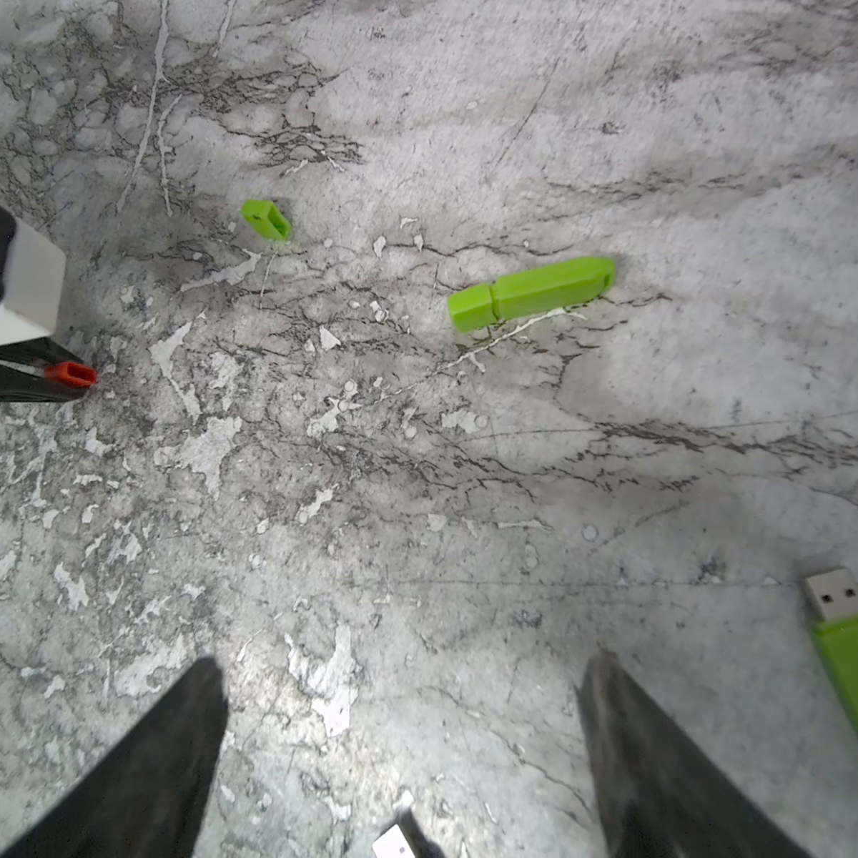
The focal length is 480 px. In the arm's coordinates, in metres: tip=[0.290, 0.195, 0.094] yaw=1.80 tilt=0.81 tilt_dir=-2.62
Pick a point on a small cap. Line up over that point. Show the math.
Small cap: at (472, 302)
Where the gripper would land: (477, 638)
Gap right in the image ≈ 0.005 m
Gap up in the image ≈ 0.117 m
Image right, in the arm's axes = (cos(yaw), sin(yaw)) = (cos(1.80), sin(1.80)) = (-0.227, 0.974)
Image up, in the arm's axes = (-sin(yaw), cos(yaw)) = (-0.974, -0.227)
Move = gap right · image right + gap up · image up = 0.005 · (-0.227, 0.974) + 0.117 · (-0.974, -0.227) = (-0.115, -0.022) m
Goal = tip + move = (0.290, 0.195) + (-0.115, -0.022) = (0.175, 0.173) m
Length of the move = √((-0.115)² + (-0.022)²) = 0.117 m
Lined up before moving (within 0.02 m)? 0.117 ≥ 0.02, so no
